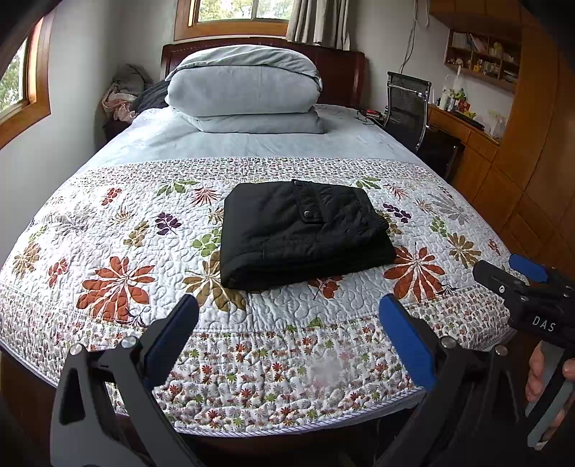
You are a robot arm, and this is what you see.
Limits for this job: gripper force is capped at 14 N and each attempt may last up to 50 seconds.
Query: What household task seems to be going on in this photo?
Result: Folding clothes on a bed
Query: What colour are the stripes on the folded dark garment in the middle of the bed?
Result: No stripes; it's plain black
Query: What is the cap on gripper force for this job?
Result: The gripper force is capped at 14 N.
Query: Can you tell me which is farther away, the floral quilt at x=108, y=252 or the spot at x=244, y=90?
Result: spot at x=244, y=90
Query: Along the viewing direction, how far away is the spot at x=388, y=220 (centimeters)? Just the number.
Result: 53.8
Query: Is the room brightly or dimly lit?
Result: Brightly lit
